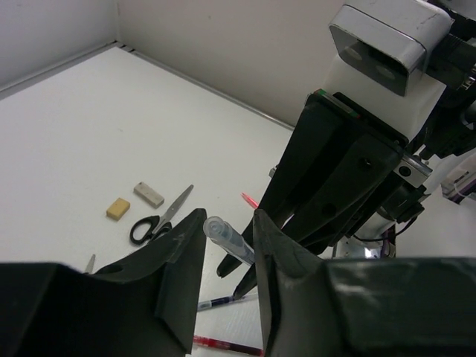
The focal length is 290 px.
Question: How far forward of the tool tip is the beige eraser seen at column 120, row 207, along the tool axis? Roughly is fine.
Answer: roughly 18 cm

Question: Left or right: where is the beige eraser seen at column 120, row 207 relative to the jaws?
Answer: left

